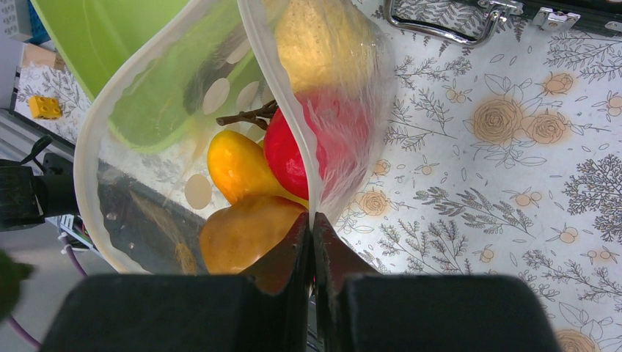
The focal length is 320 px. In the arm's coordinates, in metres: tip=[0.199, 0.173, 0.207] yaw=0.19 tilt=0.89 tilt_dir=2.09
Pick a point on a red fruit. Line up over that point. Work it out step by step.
Red fruit: at (337, 121)
Going straight down, the gripper lands at: (385, 188)
Error right in the image ≈ -0.002 m
Error up in the image ≈ 0.050 m
Image right, in the arm's axes = (cos(yaw), sin(yaw)) = (cos(0.19), sin(0.19)) = (0.982, 0.189)
Image up, in the arm's axes = (-sin(yaw), cos(yaw)) = (-0.189, 0.982)
Move = error right · image right + error up · image up = -0.002 · (0.982, 0.189) + 0.050 · (-0.189, 0.982) = (-0.011, 0.049) m
New position = tip + move = (0.199, 0.173) + (-0.011, 0.049) = (0.188, 0.222) m
Distance to move = √((-0.011)² + 0.049²) = 0.050 m
Lined up before moving (within 0.02 m)? 0.050 ≥ 0.02, so no
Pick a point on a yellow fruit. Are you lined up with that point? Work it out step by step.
Yellow fruit: at (247, 227)
Going straight down, the gripper lands at: (385, 188)
Error right in the image ≈ -0.057 m
Error up in the image ≈ -0.014 m
Image right, in the arm's axes = (cos(yaw), sin(yaw)) = (cos(0.19), sin(0.19)) = (0.982, 0.189)
Image up, in the arm's axes = (-sin(yaw), cos(yaw)) = (-0.189, 0.982)
Move = error right · image right + error up · image up = -0.057 · (0.982, 0.189) + (-0.014) · (-0.189, 0.982) = (-0.053, -0.025) m
New position = tip + move = (0.199, 0.173) + (-0.053, -0.025) = (0.146, 0.148) m
Distance to move = √((-0.053)² + (-0.025)²) = 0.059 m
Lined up (within 0.02 m)? 0.059 ≥ 0.02, so no
